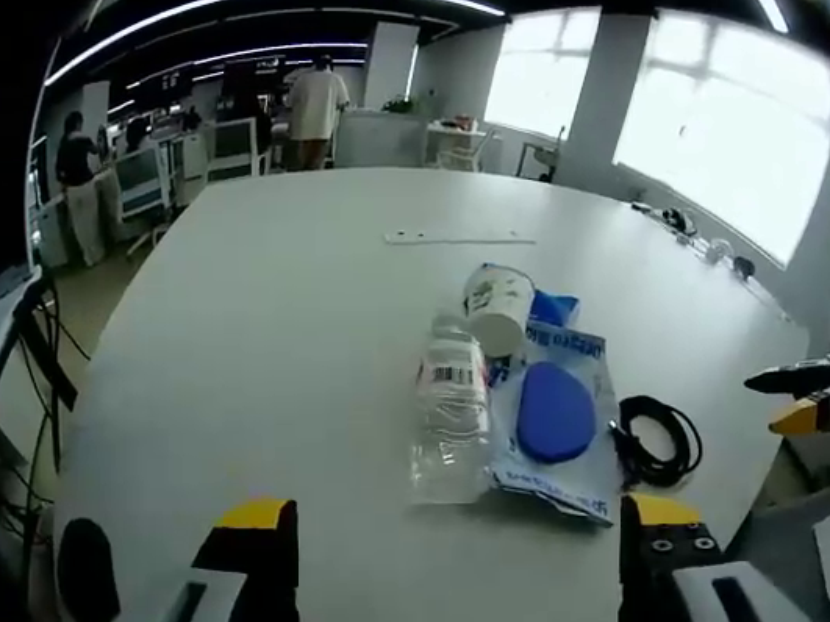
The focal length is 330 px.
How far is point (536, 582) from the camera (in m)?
0.179
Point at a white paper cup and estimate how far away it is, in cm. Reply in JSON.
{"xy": [499, 291], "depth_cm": 30.9}
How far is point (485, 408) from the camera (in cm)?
22.3
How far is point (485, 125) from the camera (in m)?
3.641
